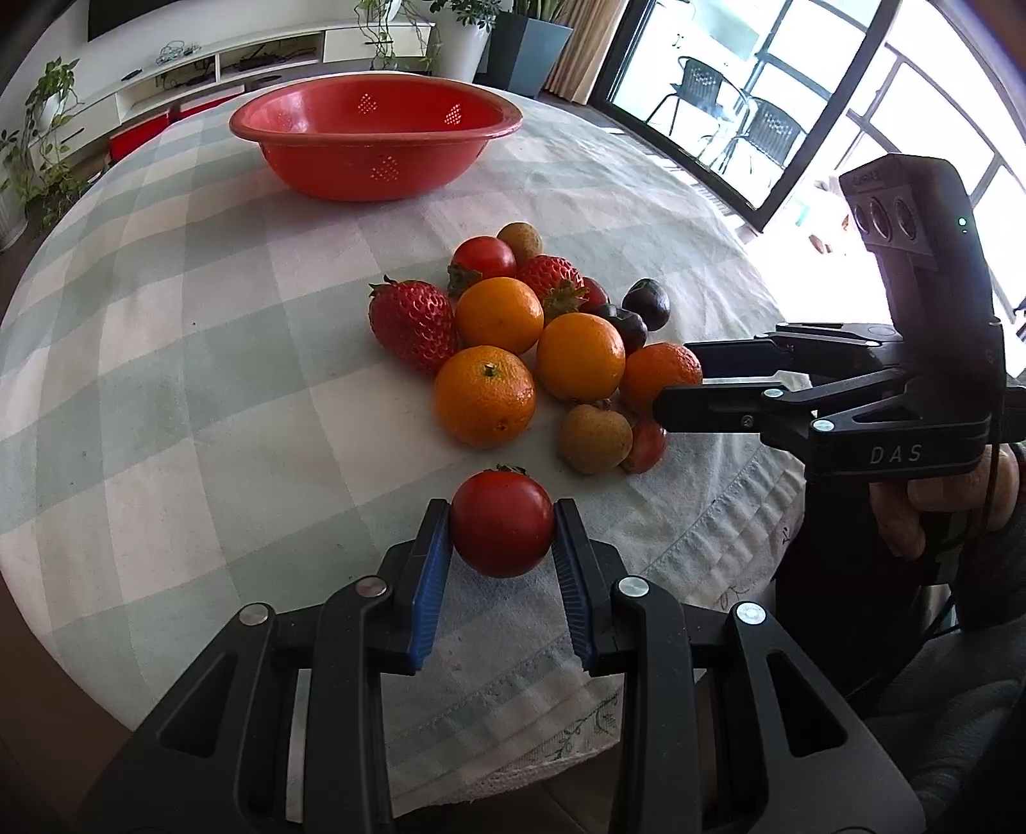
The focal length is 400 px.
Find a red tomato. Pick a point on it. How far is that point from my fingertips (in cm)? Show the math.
Where the fingertips would meet: pixel (500, 514), depth ≈ 13.1 cm
Red tomato: pixel (502, 531), depth ≈ 10.4 cm
Ahead = object depth − fingertip depth = 10.4 − 13.1 = -2.7 cm
Right of the fingertips ≈ 0.1 cm
Down from the fingertips ≈ -0.2 cm
Total distance = √(ahead² + right² + down²) = √((-2.7)² + 0.1² + (-0.2)²) = 2.7 cm
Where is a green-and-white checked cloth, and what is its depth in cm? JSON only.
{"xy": [193, 334], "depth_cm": 14.2}
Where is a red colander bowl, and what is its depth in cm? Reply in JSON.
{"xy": [376, 143], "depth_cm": 14.8}
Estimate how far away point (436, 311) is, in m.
0.15
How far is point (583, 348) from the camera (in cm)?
15.1
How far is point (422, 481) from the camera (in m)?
0.14
